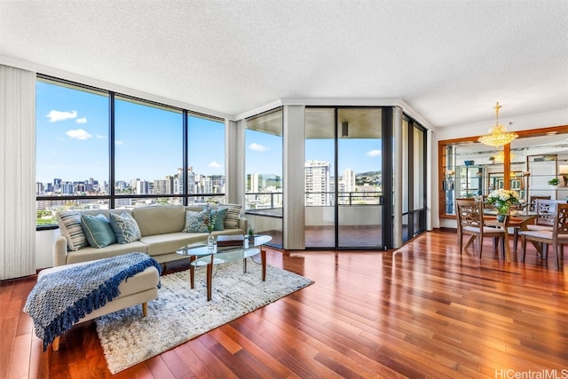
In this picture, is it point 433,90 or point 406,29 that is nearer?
point 406,29

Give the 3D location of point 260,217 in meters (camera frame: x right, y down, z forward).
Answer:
(-0.52, 0.62, 5.30)

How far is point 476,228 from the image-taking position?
14.1 feet

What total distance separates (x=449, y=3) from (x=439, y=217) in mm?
5919

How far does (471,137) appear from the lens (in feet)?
20.2

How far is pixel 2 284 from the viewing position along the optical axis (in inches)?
116

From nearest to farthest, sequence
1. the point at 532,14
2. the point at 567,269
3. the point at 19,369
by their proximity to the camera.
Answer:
the point at 19,369, the point at 532,14, the point at 567,269

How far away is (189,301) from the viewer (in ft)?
8.11

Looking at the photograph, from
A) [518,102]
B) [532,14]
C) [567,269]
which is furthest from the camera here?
[518,102]

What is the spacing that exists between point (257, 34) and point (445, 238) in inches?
223

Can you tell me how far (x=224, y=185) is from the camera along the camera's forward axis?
5664 mm

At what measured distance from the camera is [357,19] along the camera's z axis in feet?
7.47

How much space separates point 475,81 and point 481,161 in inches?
146

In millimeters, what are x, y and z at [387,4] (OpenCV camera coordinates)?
(901, -1608, 2100)

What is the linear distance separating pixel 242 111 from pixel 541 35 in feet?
14.9

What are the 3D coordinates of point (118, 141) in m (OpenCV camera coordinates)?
(-2.83, -0.82, 4.12)

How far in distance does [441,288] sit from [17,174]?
214 inches

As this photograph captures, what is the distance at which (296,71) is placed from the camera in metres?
3.33

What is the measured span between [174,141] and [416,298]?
479cm

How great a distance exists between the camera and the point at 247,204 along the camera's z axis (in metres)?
5.57

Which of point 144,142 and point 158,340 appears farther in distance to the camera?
point 144,142

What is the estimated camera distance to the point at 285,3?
2.09 m

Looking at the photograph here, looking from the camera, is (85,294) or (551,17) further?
(551,17)
